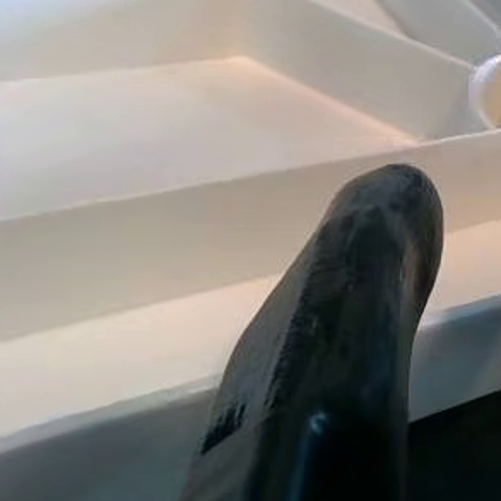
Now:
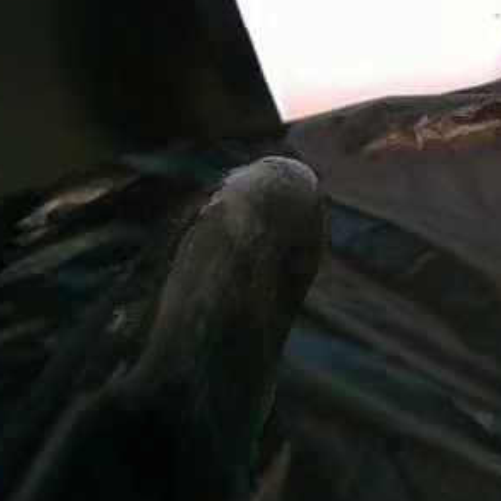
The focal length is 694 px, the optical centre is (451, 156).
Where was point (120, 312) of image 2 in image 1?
on the gripper
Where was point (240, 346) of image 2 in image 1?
on the gripper
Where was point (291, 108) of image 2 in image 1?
out of view
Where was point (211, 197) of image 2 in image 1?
on the gripper
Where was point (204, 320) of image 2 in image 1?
on the gripper
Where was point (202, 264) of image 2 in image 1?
on the gripper
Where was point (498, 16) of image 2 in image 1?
out of view
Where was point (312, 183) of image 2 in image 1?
on the gripper
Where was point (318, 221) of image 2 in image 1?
on the gripper
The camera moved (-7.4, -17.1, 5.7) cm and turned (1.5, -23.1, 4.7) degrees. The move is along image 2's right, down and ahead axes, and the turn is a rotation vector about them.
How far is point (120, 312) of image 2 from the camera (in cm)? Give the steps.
Match in image 1: it moves with the camera, so can't triangulate
Estimated depth ≈ 6.2 cm
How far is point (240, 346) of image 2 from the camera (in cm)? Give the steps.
Match in image 1: it moves with the camera, so can't triangulate
Estimated depth ≈ 7.1 cm
